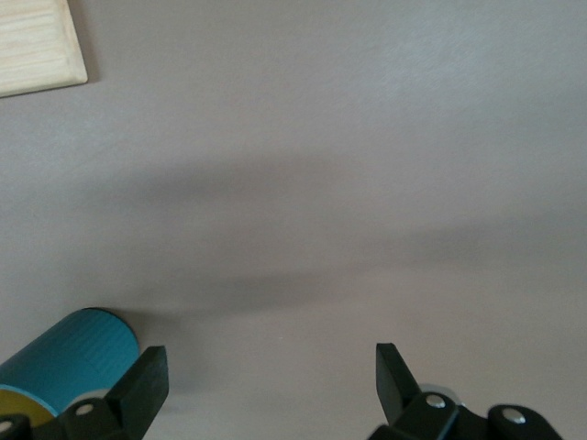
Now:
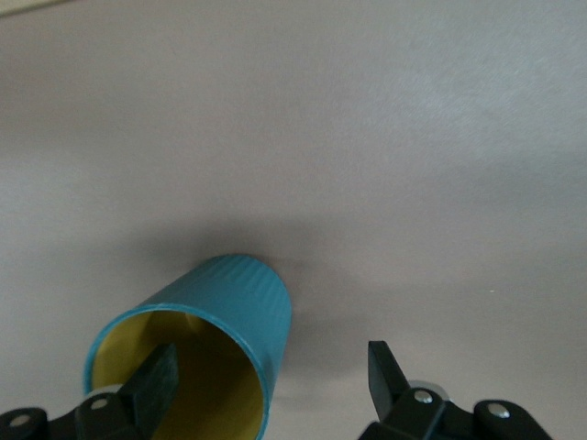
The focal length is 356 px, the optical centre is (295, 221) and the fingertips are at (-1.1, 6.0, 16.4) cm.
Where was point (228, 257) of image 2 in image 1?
[85, 313]
